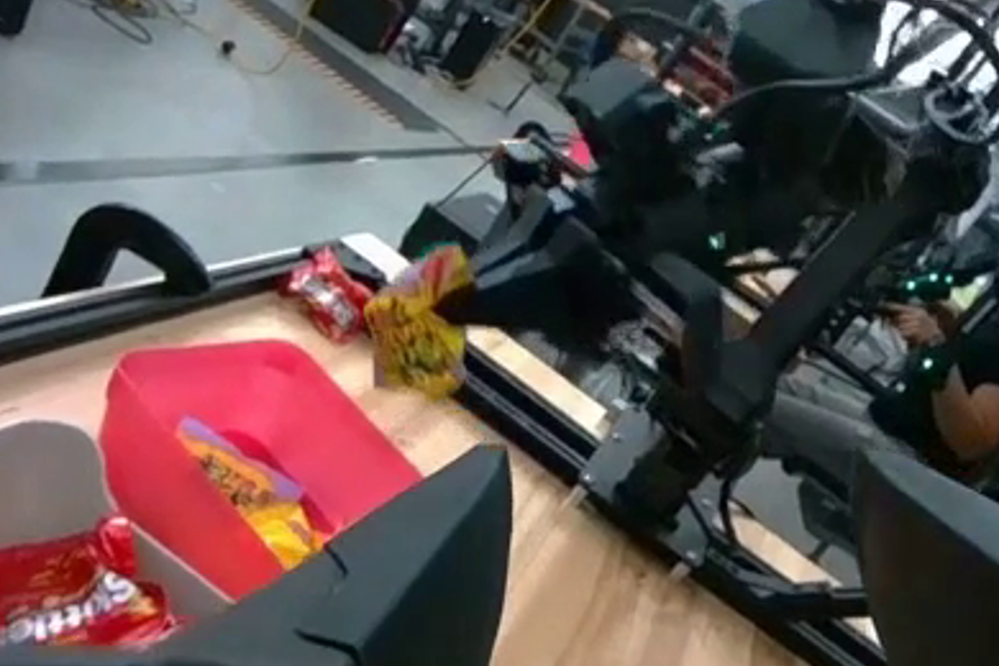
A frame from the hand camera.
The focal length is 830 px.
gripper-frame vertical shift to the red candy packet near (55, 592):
down: 15.4 cm
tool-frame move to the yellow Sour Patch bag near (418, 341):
left: 10.1 cm; down: 7.3 cm; forward: 26.2 cm
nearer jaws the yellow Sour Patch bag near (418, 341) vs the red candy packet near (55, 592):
yellow Sour Patch bag
